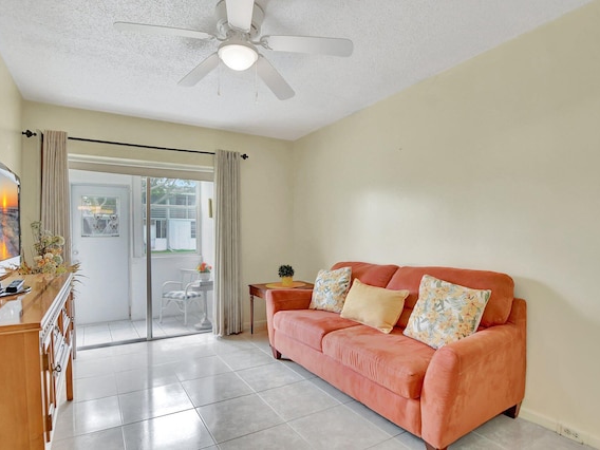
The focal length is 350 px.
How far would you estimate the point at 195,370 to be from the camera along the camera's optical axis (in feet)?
10.5

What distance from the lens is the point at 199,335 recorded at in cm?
431

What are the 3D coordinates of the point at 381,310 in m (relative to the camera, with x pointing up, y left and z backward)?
(-0.68, -0.65, -2.80)

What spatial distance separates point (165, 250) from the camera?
14.6 ft

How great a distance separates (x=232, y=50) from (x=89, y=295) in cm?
386

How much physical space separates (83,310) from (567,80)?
17.4ft

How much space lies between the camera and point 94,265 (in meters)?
4.42

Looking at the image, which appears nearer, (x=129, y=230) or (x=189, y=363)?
(x=189, y=363)

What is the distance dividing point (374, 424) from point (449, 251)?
1429 mm

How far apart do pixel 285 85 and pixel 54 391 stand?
2225 millimetres

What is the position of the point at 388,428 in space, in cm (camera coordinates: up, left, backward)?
(-132, -57, -228)

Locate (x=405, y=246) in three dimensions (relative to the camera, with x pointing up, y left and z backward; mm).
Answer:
(-203, -982, -3292)

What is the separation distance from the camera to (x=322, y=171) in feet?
14.5

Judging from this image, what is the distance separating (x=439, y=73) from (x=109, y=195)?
399 centimetres

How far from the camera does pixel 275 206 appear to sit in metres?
4.82

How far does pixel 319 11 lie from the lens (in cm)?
210

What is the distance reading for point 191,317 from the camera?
186 inches

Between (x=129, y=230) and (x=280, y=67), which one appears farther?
(x=129, y=230)

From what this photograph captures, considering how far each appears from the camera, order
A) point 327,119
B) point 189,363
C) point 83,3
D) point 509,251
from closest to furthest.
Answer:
point 83,3 < point 509,251 < point 189,363 < point 327,119

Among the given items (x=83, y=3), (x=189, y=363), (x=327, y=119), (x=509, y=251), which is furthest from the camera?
(x=327, y=119)

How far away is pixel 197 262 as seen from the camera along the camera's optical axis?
472 centimetres

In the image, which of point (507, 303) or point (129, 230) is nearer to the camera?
point (507, 303)

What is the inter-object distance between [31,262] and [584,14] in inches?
189
